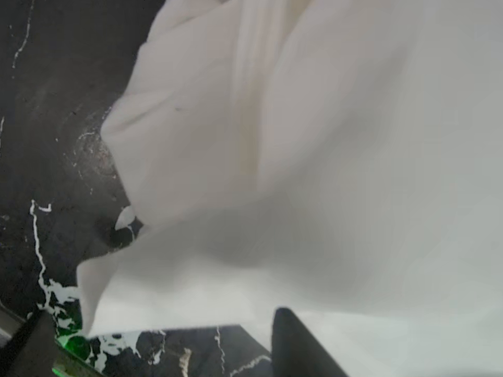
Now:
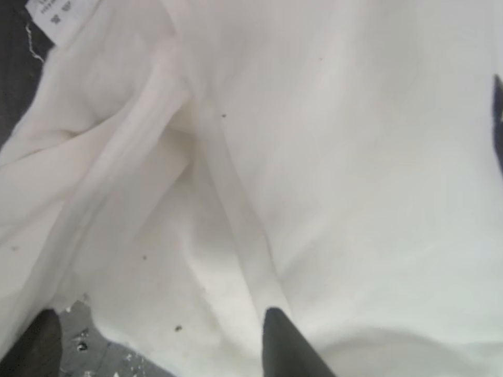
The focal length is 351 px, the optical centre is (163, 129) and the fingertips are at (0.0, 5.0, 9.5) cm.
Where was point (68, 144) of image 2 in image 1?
[217, 10]
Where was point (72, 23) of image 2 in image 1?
out of view
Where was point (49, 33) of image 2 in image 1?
out of view
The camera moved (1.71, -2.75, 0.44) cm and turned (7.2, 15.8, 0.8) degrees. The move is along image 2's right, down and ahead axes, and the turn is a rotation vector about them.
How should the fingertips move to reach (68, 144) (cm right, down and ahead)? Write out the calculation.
In image 1: (217, 10)
Lens distortion: small, but non-square pixels can throw off triangulation
Depth ≈ 12.3 cm
Right of the camera = (x − centre x) × depth / focal length = (68 − 163) × 12.3 / 351 = -3.3 cm
Down from the camera = (y − centre y) × depth / focal length = (144 − 129) × 12.3 / 351 = 0.5 cm
Offset = (right, down, depth) − fingertips = (-3.3, 0.5, 12.3) − (0.0, 5.0, 9.5) = (-3.3, -4.5, 2.8) cm
Between the fingers? no
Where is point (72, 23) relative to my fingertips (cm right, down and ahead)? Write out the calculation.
In image 1: out of view, so can't triangulate
Depth ≈ 11.3 cm
Right of the camera ≈ -2.9 cm
Down from the camera ≈ -3.2 cm
Offset = (right, down, depth) − fingertips = (-2.9, -3.2, 11.3) − (0.0, 5.0, 9.5) = (-2.9, -8.2, 1.8) cm
Between the fingers? no
